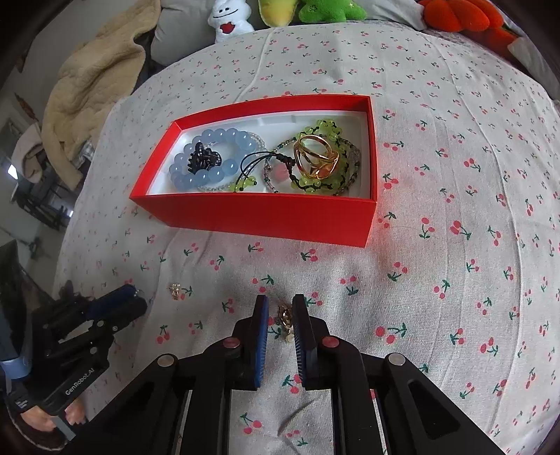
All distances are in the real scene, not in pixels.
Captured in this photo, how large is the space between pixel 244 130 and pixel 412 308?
0.573 ft

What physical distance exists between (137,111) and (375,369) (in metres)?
0.599

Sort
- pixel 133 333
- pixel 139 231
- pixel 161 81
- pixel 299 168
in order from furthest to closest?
pixel 161 81 > pixel 139 231 > pixel 133 333 > pixel 299 168

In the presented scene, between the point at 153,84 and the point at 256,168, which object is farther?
the point at 153,84

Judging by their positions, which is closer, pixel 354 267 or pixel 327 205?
pixel 327 205

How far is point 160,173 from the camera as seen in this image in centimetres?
15.9

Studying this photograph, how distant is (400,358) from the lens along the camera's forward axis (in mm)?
63

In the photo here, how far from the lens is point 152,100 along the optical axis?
329 mm

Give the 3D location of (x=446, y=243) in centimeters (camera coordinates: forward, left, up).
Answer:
(11.4, -11.1, 0.2)

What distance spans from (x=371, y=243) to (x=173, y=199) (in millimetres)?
132

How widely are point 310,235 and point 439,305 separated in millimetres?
95

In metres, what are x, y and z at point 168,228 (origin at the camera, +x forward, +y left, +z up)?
(0.184, 0.106, 0.017)

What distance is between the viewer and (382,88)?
178mm

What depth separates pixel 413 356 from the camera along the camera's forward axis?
9.7 cm

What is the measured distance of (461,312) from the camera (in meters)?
0.095

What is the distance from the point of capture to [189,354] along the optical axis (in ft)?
0.446

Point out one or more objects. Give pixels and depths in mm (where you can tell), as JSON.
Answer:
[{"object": "blue bead bracelet", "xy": [209, 164]}, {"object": "gold earring", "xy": [285, 316], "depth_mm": 131}]

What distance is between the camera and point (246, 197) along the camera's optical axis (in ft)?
0.345
